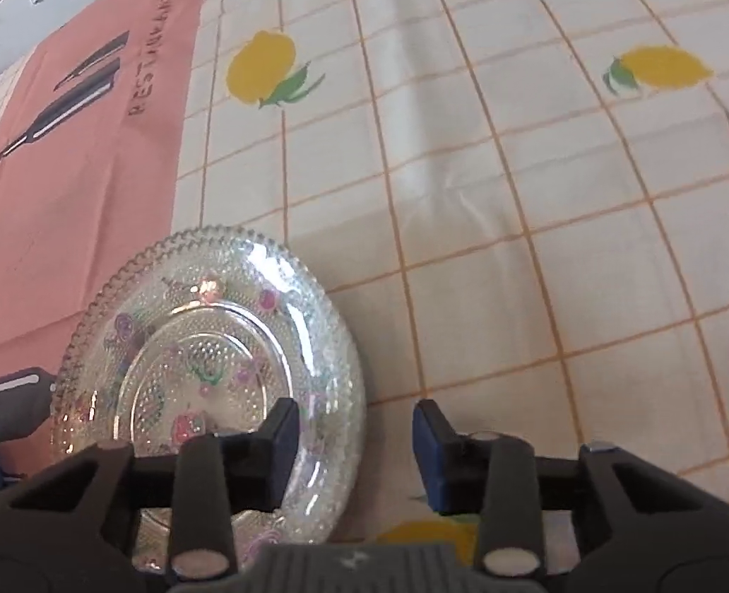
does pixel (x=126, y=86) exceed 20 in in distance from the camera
No

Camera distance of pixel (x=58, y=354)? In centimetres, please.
Seen from the camera, pixel (x=58, y=354) lies at a depth of 25.3 cm.

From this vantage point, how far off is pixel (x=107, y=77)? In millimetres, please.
From where the picture was taken, pixel (x=107, y=77) is about 356 mm away.

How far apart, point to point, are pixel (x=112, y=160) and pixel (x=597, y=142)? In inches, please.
The distance separating pixel (x=112, y=160) and pixel (x=597, y=142) is roughly 10.8 in.

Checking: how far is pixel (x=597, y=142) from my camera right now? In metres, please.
The distance from the camera to pixel (x=597, y=142) is 0.182 m.

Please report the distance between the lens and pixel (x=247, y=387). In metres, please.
The range from the camera to pixel (x=247, y=387) is 0.178 m.

